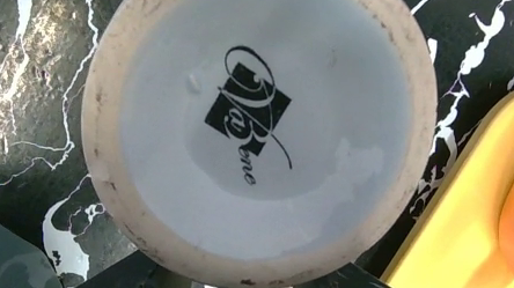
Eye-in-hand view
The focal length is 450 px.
Moving the yellow tray @ (447, 266) away from the photo's centre by pushing: which side is the pusher on, right or left? left
Measuring sideways from the yellow tray @ (447, 266), which edge of the frame, left or right, could a ruler reach in the shortest distance? right
